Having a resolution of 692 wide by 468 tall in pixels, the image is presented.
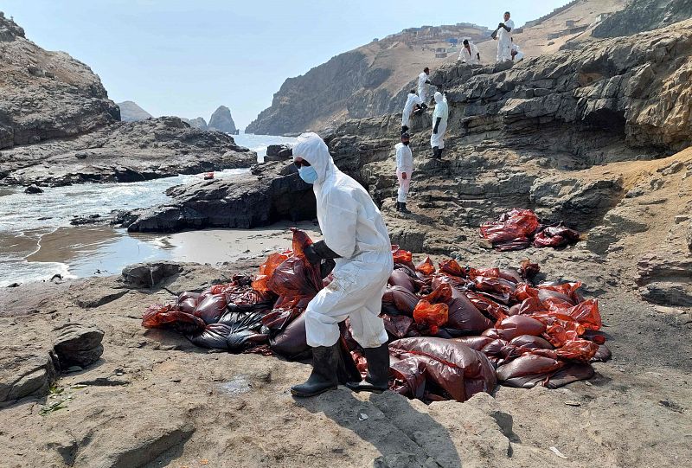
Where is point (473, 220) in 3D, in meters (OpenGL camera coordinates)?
(2.49, 0.27, -8.48)

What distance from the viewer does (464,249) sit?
7207 mm

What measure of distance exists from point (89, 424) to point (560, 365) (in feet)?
10.9

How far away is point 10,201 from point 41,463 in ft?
56.6

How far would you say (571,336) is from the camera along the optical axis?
12.5 feet

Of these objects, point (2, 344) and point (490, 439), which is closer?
point (490, 439)

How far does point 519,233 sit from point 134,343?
5960 millimetres

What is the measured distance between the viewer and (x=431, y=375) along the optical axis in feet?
10.6

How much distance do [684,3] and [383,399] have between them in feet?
133

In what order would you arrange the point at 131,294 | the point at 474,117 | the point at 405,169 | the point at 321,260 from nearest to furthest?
the point at 321,260, the point at 131,294, the point at 405,169, the point at 474,117

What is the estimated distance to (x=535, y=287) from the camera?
208 inches

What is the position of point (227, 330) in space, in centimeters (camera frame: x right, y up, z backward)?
(-109, -89, -401)

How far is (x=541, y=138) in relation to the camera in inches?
383

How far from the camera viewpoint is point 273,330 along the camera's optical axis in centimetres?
385

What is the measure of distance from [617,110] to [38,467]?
32.1ft

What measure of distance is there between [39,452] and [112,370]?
0.98 m

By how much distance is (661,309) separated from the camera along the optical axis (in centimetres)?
466

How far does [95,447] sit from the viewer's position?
6.91 feet

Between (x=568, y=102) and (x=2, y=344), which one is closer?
(x=2, y=344)

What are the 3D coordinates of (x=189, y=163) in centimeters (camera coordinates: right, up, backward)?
(-1000, 452, -2767)

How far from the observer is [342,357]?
9.97ft

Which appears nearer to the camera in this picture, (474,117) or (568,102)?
(568,102)

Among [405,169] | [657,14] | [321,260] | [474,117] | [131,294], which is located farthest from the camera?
[657,14]
